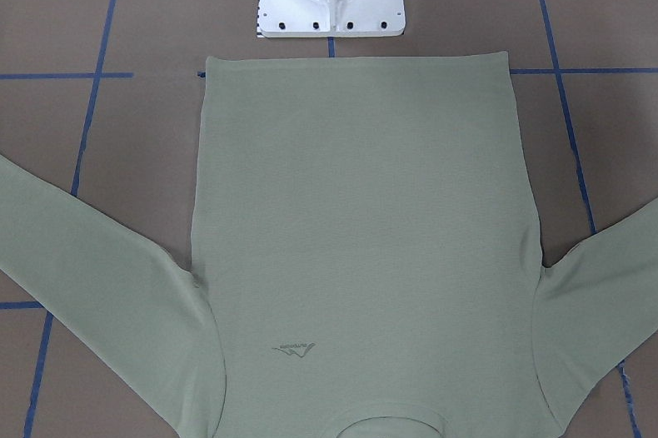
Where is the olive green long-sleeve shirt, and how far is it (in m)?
(366, 250), 0.860 m
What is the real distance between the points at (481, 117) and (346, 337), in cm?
43.5
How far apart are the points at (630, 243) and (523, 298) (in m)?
0.198
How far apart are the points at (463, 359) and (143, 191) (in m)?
0.543
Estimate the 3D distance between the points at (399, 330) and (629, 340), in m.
0.327
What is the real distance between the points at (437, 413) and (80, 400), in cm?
47.2
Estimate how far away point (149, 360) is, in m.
0.782
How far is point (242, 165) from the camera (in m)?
0.913
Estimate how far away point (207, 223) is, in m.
0.868
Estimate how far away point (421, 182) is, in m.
0.915
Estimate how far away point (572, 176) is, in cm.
93.3
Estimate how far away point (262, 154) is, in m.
0.925
